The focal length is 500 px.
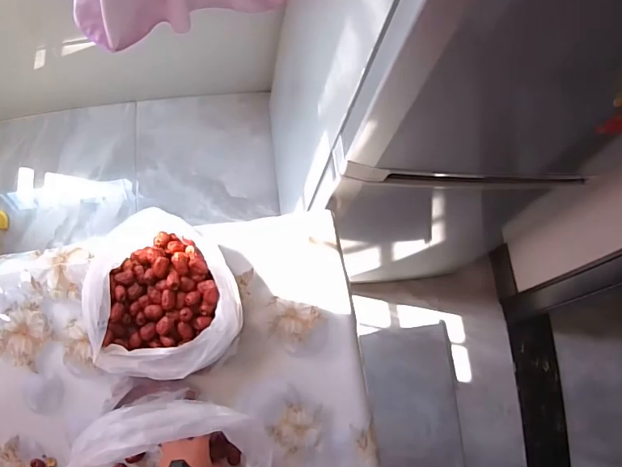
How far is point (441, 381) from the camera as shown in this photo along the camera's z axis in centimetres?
124.2

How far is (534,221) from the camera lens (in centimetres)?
115.5

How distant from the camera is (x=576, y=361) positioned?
1319 mm

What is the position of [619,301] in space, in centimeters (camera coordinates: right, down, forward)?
(102.2, 20.5, 139.7)

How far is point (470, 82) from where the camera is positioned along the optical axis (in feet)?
3.99

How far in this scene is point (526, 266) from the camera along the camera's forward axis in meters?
1.22

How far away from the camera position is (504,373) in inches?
49.90

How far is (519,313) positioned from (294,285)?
2.842 ft

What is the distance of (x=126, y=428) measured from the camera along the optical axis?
1.613 ft

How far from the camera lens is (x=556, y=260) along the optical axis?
1090 millimetres

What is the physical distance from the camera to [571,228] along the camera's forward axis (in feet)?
3.40

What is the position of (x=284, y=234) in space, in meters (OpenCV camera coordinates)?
(-0.040, 0.001, 0.758)

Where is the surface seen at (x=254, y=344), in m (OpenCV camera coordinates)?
(-0.081, 0.157, 0.688)
